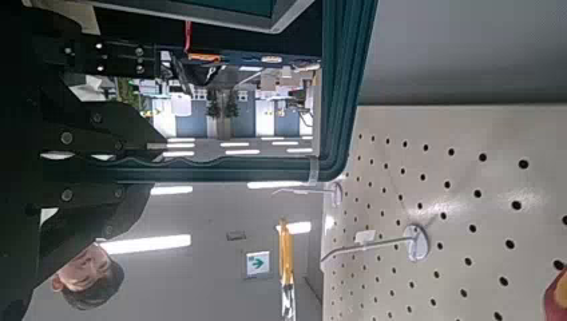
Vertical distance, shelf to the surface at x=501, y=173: 1.3 inches.
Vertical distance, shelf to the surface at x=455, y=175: 1.3 inches.
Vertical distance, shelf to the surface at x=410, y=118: 1.3 inches.
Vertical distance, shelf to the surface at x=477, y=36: 0.0 inches.
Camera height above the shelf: 9.3 inches.
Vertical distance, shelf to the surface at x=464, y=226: 1.4 inches.
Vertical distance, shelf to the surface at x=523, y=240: 1.4 inches.
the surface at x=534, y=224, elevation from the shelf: 1.4 inches.
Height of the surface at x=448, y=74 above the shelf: 0.0 inches.
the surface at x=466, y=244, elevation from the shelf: 1.5 inches.
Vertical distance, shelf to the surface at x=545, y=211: 1.3 inches.
